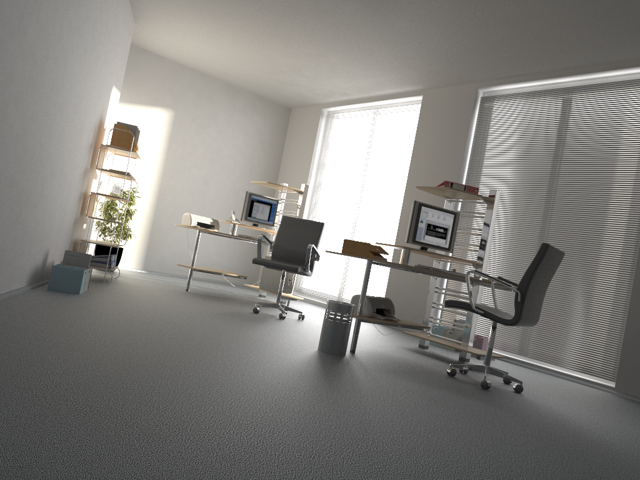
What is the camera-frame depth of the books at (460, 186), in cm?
504.7
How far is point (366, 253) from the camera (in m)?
4.403
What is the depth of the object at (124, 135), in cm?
588.8
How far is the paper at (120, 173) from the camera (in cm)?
603.6
